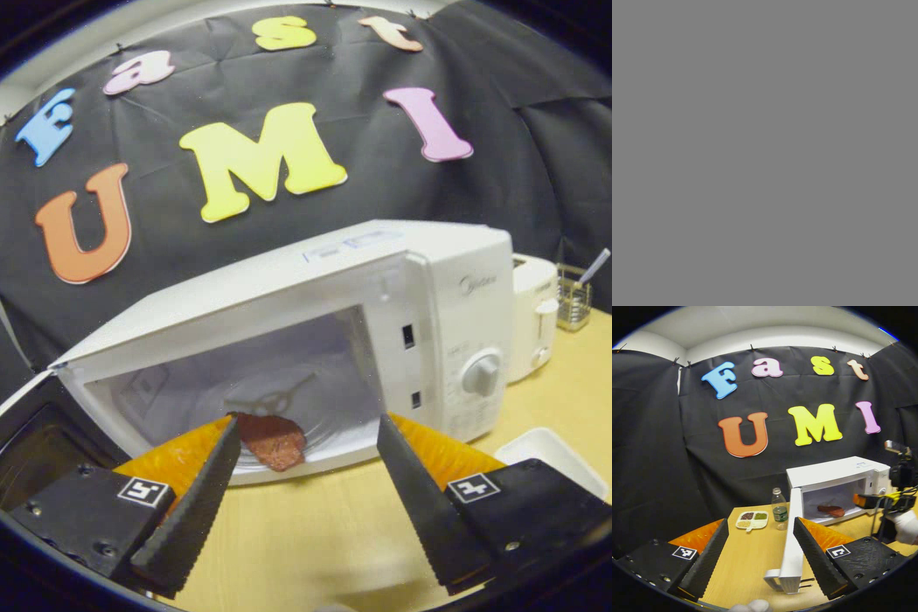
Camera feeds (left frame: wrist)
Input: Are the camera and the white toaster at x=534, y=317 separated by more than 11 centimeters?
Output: Yes
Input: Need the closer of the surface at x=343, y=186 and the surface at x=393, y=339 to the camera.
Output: The surface at x=393, y=339
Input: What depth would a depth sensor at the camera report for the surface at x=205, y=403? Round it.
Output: 39 centimeters
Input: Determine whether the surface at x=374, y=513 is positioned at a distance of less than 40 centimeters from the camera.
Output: Yes
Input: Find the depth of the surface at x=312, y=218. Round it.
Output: 63 centimeters
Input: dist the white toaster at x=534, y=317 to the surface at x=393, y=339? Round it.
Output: 23 centimeters
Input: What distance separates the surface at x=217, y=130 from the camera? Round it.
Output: 55 centimeters
